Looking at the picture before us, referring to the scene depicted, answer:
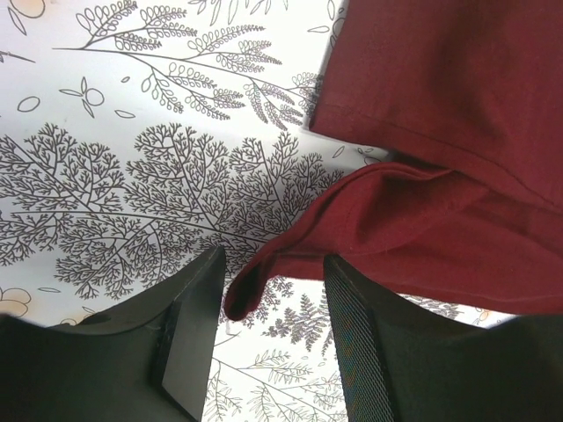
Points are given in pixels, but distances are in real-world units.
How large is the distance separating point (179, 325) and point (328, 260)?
6.7 cm

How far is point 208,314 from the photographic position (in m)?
0.115

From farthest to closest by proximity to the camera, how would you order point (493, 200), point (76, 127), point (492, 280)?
point (492, 280) > point (493, 200) > point (76, 127)

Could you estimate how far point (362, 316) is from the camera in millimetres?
81

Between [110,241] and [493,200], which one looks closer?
[110,241]

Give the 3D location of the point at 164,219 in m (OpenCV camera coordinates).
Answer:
(-0.046, 0.002, 0.145)

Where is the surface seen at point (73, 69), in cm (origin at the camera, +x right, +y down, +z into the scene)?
(-6.6, -4.7, 11.2)

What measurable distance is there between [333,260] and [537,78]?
130mm

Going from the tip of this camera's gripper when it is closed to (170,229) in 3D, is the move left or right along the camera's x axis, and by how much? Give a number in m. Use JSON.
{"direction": "left", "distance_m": 0.043}

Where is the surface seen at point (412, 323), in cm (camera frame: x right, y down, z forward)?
(2.8, 2.2, 7.1)

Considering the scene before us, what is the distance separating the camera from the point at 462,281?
0.209 meters

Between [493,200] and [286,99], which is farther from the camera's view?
[493,200]

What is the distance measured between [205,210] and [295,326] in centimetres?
9.5

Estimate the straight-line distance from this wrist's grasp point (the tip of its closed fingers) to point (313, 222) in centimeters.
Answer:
2.6

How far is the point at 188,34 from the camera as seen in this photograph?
0.392 feet

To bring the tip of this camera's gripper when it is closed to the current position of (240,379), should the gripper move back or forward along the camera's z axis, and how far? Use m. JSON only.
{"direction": "forward", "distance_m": 0.056}

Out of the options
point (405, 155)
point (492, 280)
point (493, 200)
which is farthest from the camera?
point (492, 280)

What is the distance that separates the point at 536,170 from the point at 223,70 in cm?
17.5

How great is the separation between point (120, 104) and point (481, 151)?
0.509 feet

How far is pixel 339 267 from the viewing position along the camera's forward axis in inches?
4.57

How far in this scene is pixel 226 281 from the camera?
17.0 centimetres

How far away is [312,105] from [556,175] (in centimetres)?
16.0

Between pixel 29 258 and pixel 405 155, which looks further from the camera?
pixel 405 155

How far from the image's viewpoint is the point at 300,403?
0.237 metres

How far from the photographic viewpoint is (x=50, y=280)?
0.139m

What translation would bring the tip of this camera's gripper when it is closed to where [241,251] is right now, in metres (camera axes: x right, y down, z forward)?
(-0.015, 0.000, 0.017)

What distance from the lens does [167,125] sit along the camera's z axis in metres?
0.130
